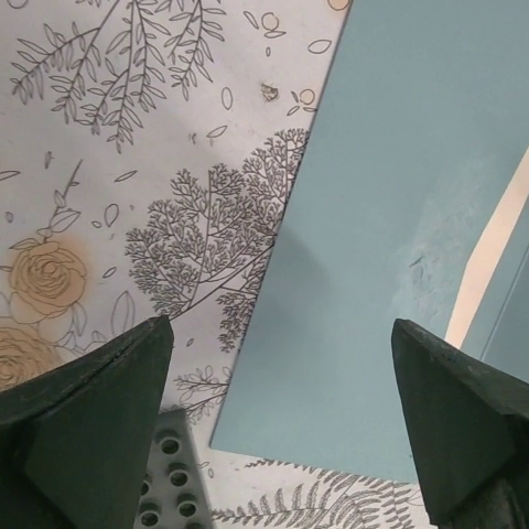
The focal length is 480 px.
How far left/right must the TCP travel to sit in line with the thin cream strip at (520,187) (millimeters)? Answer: Right by 102 mm.
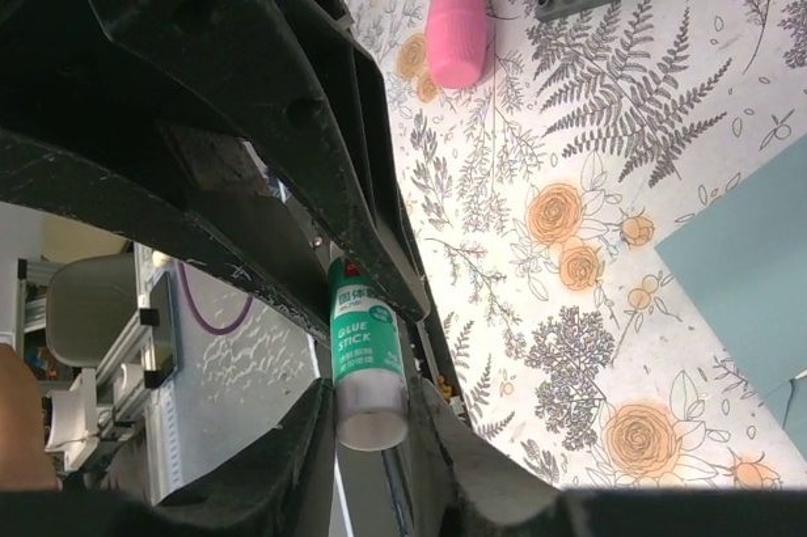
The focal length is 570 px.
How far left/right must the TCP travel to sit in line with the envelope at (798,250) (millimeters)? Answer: Right by 196 mm.
